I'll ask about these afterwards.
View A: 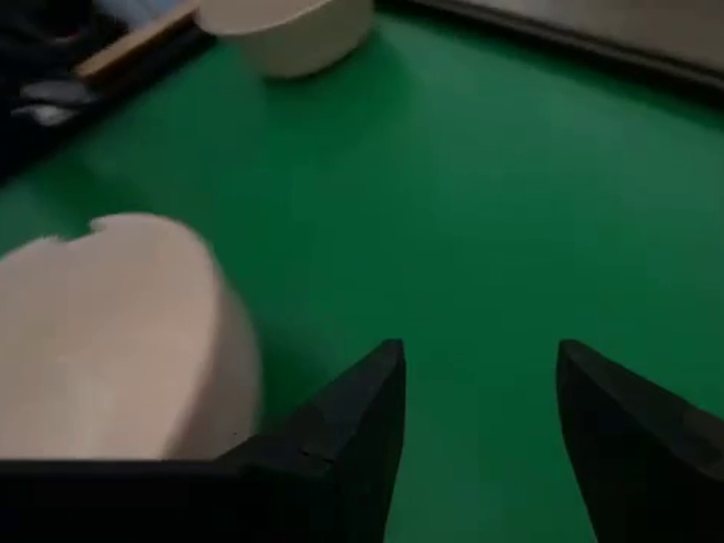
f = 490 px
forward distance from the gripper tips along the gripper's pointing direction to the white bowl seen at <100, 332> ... 12cm.
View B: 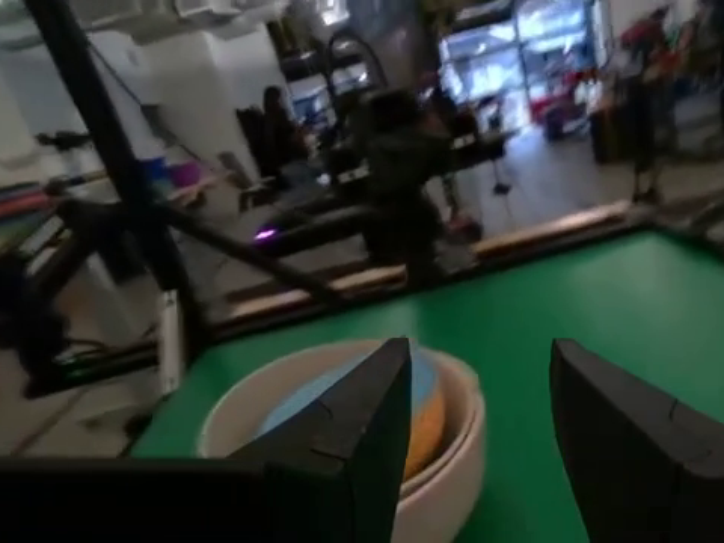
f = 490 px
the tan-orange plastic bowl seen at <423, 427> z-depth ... 28cm.
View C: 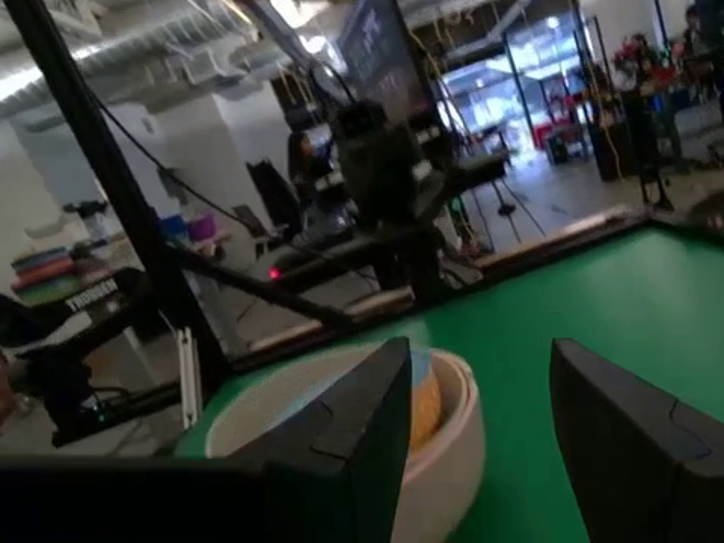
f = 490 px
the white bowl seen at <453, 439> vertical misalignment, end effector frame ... Down by 13cm.
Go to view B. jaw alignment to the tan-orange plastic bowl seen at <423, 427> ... Left by 2cm, down by 12cm.
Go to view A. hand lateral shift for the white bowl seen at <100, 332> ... Left by 18cm.
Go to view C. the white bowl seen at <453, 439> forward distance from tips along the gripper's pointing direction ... 13cm.
